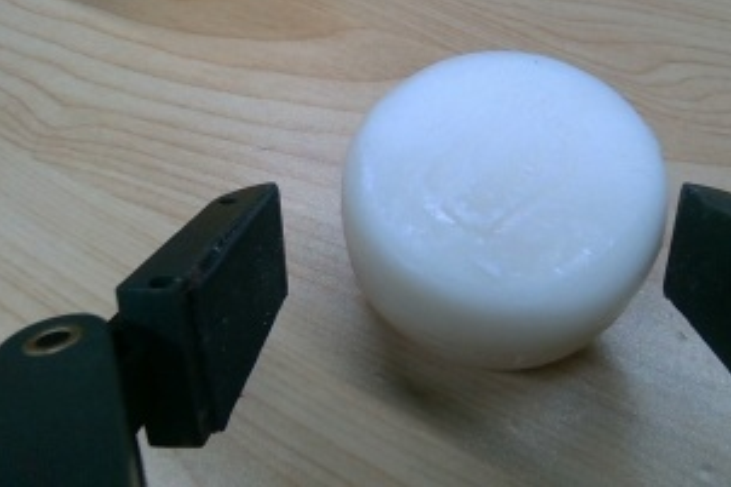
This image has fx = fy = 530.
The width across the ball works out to 60 millimetres.
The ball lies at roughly 90 millimetres from the camera.
